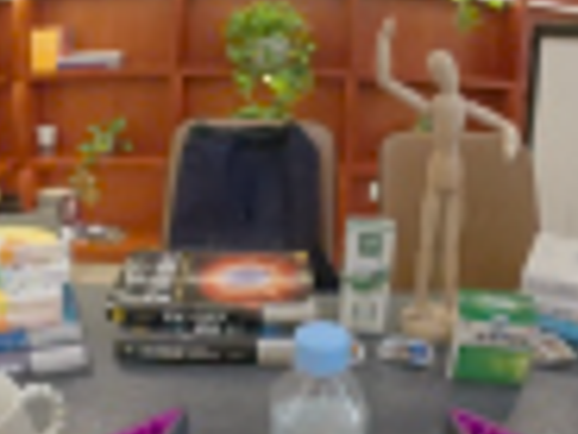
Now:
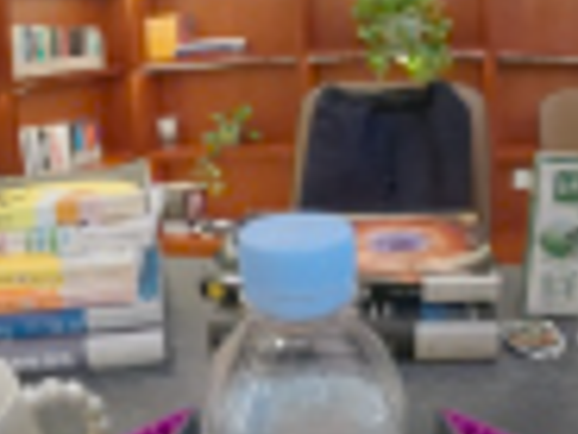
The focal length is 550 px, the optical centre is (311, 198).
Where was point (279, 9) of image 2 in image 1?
[156, 26]
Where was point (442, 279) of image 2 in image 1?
[277, 307]
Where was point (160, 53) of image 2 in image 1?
[42, 65]
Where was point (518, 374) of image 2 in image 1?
hidden
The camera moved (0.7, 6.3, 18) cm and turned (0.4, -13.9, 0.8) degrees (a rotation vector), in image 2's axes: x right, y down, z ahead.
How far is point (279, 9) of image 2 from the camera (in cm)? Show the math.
Match in image 1: (156, 26)
Lens distortion: too large to triangulate
Estimated depth ≈ 239.9 cm
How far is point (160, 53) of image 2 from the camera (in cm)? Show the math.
Match in image 1: (42, 65)
Lens distortion: too large to triangulate
Estimated depth ≈ 239.8 cm
